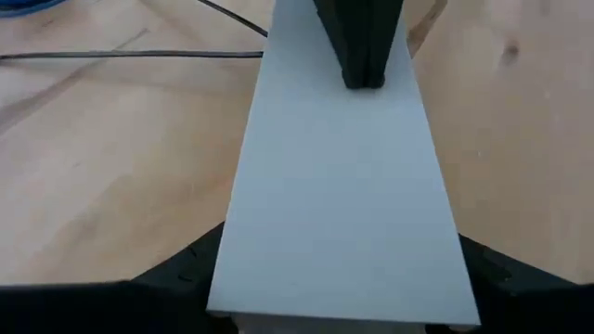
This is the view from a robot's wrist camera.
What about the thin dark straight ziptie at (130, 55), within 200mm of the jaw tips? Write 1 for yes and 0 for no. Answer: 1
What about the duct at (339, 195), within 52mm of the jaw tips? Write 1 for yes and 0 for no. Answer: 1
